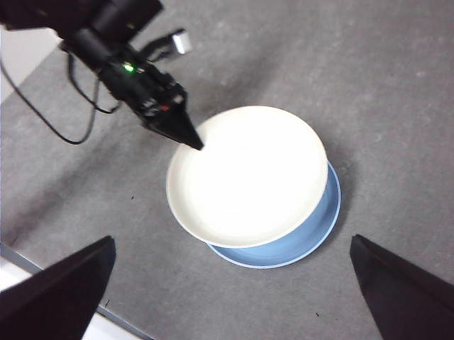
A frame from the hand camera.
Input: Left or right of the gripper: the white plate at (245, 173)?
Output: right
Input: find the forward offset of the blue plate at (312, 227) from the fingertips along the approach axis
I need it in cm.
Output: 25 centimeters
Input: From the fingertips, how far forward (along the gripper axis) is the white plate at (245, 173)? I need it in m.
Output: 0.28 meters
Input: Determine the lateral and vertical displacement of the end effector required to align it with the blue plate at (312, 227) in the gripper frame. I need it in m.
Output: 0.10 meters to the right; 0.14 meters down
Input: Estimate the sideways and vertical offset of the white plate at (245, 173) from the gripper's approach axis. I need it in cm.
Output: 2 centimeters to the right; 8 centimeters down
